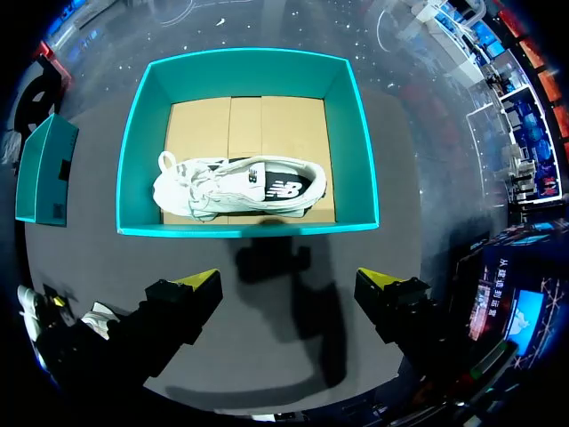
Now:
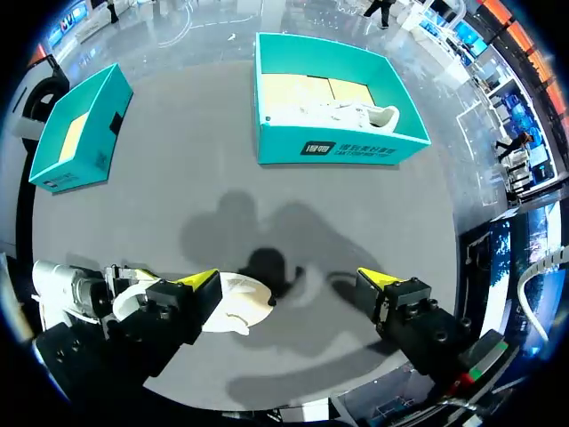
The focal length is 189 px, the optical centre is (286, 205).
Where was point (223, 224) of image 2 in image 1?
[137, 283]
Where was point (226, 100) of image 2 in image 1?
hidden
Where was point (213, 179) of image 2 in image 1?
[127, 241]
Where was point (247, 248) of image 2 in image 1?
hidden
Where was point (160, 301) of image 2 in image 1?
on the gripper
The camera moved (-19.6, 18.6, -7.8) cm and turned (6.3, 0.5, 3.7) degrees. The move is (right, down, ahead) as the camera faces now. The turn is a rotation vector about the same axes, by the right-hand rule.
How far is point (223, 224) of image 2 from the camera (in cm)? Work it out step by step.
Same point in image 1: (137, 283)
Lens distortion: too large to triangulate
Depth ≈ 34.6 cm
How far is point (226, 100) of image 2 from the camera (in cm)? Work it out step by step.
Same point in image 1: hidden, so can't triangulate
Depth ≈ 40.2 cm
